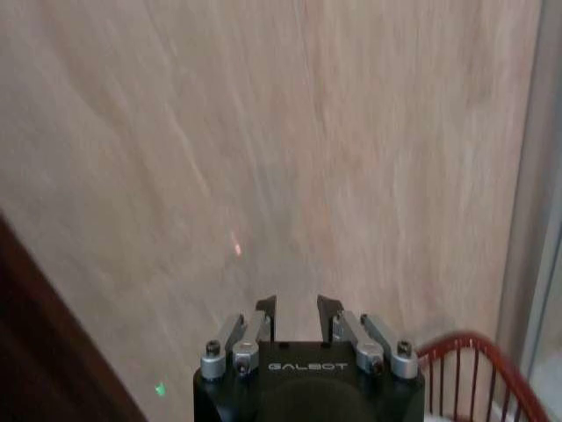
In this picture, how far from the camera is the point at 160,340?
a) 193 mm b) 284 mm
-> b) 284 mm
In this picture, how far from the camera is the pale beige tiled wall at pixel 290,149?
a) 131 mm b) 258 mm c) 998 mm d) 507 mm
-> b) 258 mm
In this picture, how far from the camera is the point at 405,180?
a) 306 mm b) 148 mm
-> a) 306 mm
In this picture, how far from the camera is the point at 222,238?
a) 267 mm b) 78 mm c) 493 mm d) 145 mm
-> a) 267 mm
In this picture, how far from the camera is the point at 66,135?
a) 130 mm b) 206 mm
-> b) 206 mm
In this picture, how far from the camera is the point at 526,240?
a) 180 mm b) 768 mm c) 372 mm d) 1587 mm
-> c) 372 mm
